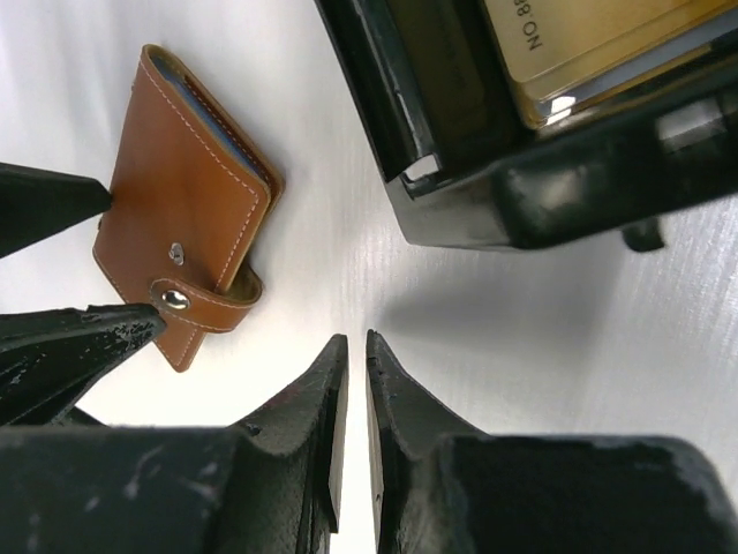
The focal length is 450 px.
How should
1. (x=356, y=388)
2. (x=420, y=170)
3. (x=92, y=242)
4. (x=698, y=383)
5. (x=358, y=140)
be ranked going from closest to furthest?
(x=420, y=170) → (x=698, y=383) → (x=358, y=140) → (x=356, y=388) → (x=92, y=242)

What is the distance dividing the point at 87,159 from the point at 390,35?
199 mm

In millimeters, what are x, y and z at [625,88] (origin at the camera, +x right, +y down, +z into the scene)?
(54, -41, 95)

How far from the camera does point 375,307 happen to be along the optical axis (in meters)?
0.156

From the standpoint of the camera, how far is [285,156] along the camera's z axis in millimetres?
155

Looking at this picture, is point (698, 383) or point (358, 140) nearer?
point (698, 383)

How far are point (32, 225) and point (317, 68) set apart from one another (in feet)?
0.451

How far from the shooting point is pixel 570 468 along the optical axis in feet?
0.106

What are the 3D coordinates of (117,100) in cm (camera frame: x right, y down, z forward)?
(-10.9, -7.7, 19.3)

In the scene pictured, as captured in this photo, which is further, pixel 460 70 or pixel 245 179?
pixel 245 179

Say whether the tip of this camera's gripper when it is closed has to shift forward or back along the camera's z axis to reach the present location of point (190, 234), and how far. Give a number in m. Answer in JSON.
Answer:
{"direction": "forward", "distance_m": 0.020}

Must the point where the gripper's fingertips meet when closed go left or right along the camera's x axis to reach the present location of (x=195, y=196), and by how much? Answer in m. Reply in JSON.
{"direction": "left", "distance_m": 0.059}

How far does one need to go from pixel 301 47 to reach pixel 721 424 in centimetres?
15.5

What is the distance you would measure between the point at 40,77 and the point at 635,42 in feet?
0.831

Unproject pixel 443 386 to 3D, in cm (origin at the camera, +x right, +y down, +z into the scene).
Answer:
(2.5, 3.5, 15.1)

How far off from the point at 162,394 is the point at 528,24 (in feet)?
0.814

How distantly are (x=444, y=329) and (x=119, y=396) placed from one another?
23.6cm

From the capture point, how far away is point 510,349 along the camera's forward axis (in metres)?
0.134

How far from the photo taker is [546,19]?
3.68 inches

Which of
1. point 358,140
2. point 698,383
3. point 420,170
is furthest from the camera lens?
point 358,140

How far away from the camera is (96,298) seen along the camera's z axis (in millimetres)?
259

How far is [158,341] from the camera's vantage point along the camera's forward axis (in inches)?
7.80

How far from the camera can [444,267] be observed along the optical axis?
0.137 m

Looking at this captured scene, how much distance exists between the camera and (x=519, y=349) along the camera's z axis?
13.2 cm

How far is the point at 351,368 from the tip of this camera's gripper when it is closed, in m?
0.025

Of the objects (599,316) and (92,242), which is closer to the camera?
(599,316)

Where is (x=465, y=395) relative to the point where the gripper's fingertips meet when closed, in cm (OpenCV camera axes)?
(3.5, 1.7, -0.2)
